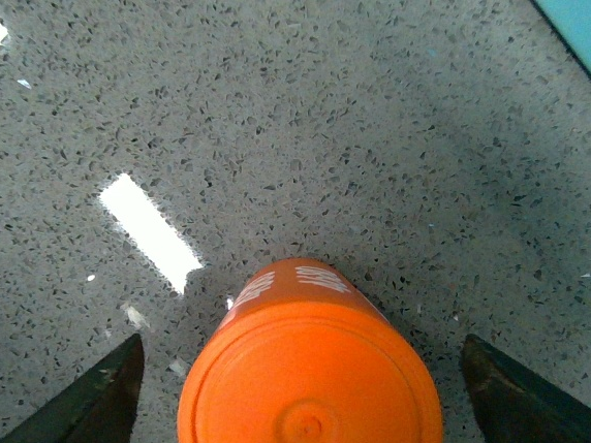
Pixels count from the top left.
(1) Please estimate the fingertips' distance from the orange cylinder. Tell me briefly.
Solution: The orange cylinder sits 3.2 centimeters from the gripper's fingertips.
